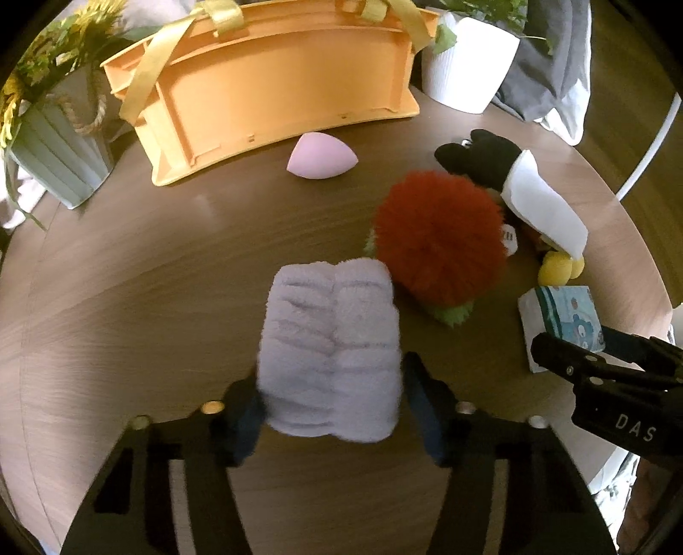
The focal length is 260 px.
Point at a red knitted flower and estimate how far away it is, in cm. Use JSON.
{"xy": [437, 224], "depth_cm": 10.7}
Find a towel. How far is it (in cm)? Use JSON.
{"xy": [331, 353], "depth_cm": 9.1}
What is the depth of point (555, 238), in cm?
13.6
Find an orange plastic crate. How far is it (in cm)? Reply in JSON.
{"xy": [304, 66], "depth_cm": 15.5}
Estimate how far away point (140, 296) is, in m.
0.15
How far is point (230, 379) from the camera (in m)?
0.13
